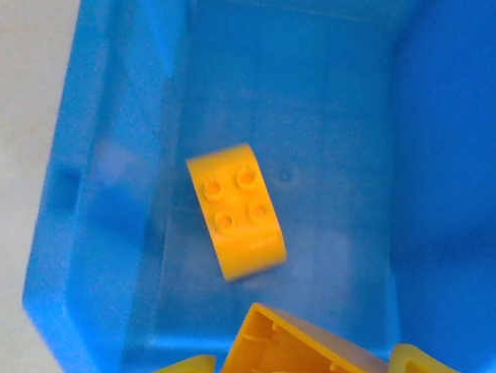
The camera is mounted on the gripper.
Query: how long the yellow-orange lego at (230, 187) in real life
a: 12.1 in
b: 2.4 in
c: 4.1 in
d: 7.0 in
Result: b
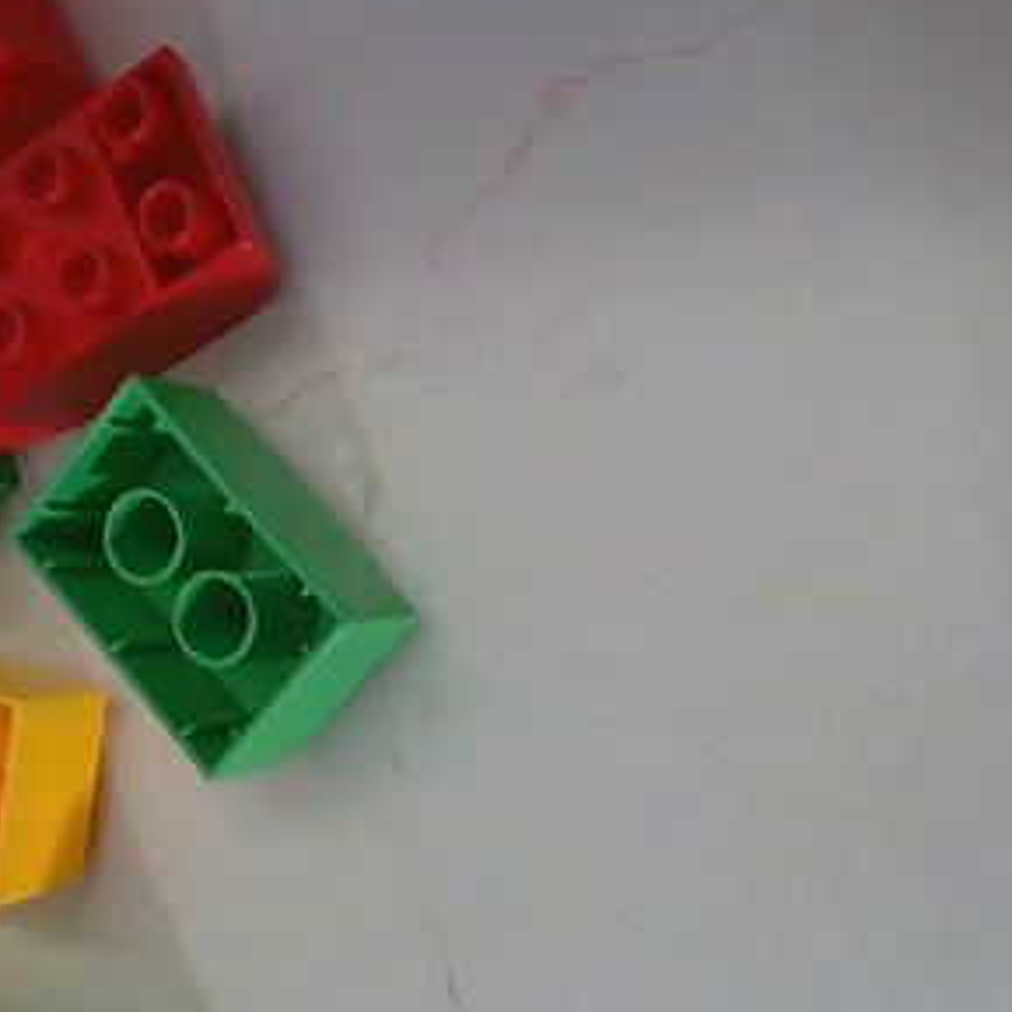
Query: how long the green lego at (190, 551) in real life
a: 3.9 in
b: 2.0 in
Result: b
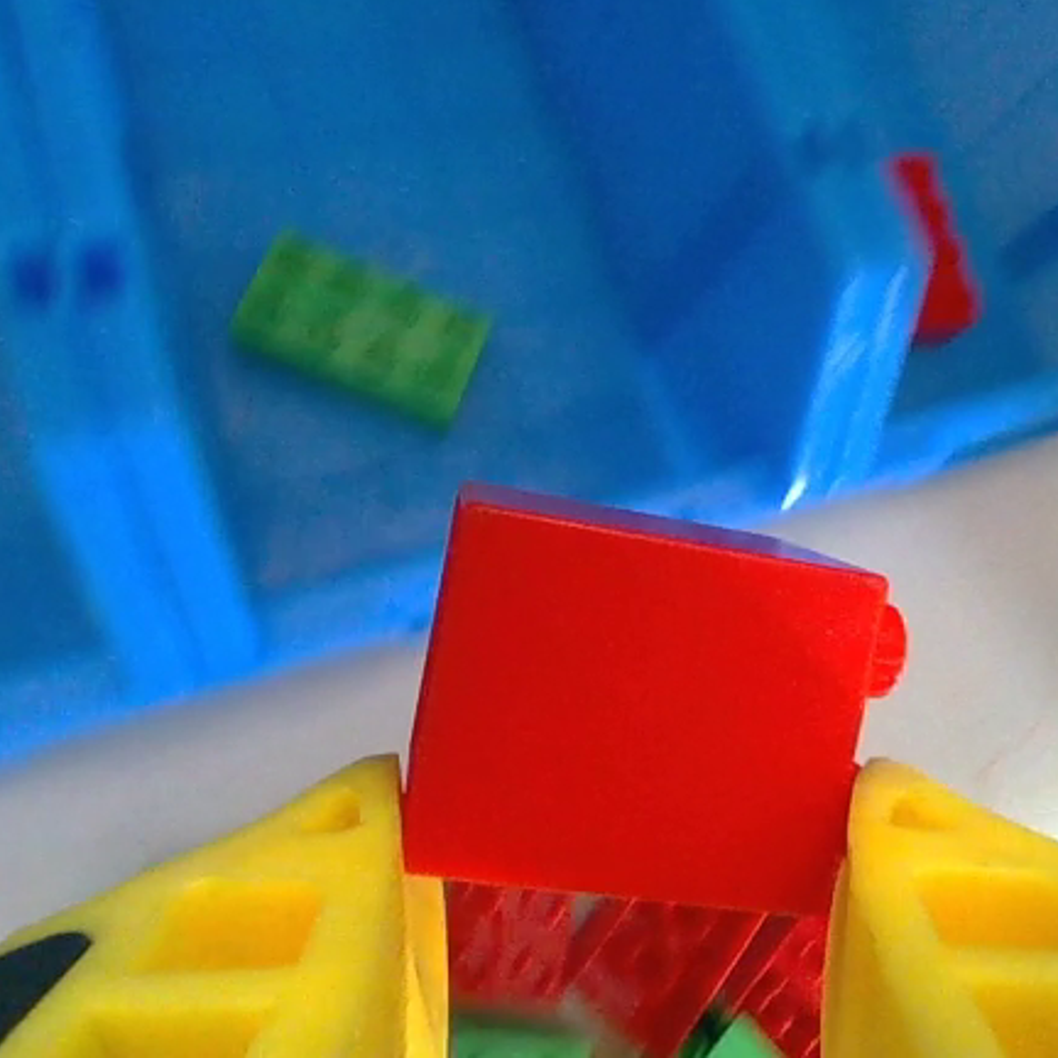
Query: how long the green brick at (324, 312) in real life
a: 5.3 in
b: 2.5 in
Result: b
